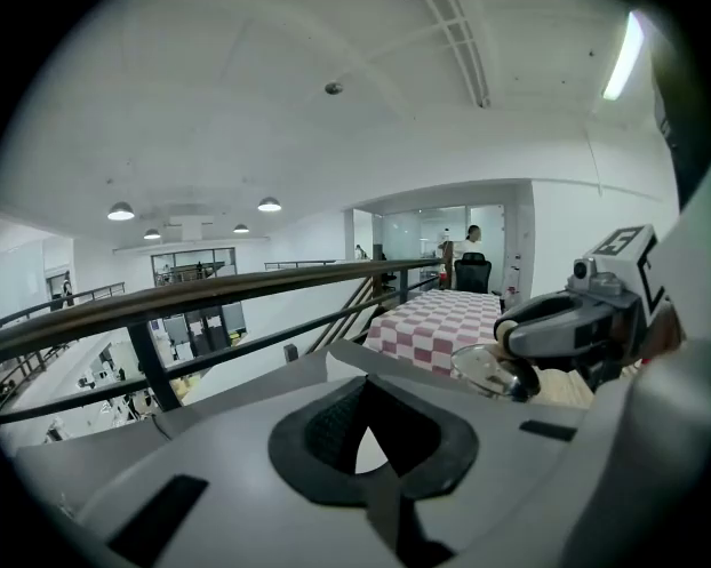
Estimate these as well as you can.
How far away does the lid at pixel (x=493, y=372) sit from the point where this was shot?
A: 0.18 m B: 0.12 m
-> B
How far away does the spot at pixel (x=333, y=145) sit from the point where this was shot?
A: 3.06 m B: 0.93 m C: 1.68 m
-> A
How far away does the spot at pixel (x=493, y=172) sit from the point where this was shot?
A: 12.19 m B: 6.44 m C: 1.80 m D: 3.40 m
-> C
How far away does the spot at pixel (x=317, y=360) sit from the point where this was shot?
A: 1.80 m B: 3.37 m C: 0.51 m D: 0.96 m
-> C
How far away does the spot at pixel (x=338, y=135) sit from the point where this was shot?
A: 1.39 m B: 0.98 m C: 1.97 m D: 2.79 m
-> D
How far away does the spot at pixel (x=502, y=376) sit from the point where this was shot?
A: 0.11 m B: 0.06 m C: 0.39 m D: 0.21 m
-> A
